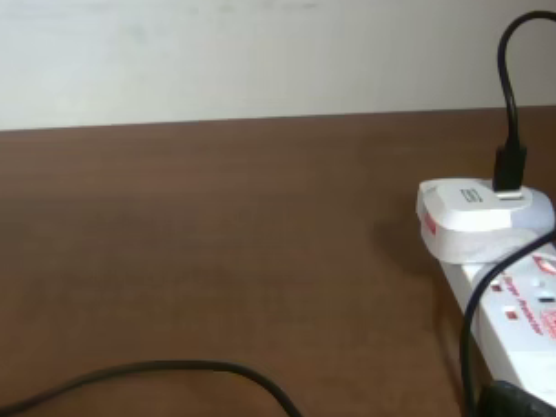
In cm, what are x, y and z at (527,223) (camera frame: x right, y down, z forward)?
(14.0, 0.8, 35.9)

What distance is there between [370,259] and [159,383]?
170 millimetres

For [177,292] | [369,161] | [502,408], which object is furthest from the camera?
[369,161]

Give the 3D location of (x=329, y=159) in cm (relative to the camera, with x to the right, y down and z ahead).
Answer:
(4.3, -4.4, 54.0)

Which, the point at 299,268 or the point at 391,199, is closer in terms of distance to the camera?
the point at 299,268

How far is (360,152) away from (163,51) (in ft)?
0.707

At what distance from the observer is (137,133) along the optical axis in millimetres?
593

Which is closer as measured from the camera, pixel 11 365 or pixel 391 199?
pixel 11 365

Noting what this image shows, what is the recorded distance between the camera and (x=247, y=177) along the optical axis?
51.1 cm

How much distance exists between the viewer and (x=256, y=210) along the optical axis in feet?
1.531

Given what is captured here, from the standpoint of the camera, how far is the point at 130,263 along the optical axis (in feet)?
1.332

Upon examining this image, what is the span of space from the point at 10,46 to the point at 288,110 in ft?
0.957

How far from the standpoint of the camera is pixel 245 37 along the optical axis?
0.576 meters

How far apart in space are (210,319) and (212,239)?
8.6 cm

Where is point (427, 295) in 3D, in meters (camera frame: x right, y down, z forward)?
(0.090, 0.053, 0.381)

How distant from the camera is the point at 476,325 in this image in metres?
0.341

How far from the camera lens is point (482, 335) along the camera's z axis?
0.333 meters

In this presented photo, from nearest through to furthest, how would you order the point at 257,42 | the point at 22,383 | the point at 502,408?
1. the point at 502,408
2. the point at 22,383
3. the point at 257,42

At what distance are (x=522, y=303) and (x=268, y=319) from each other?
13.7 centimetres

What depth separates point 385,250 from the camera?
42.2 cm

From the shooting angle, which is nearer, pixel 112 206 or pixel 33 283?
pixel 33 283

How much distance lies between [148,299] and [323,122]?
0.304 meters

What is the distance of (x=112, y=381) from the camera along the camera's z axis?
0.315m
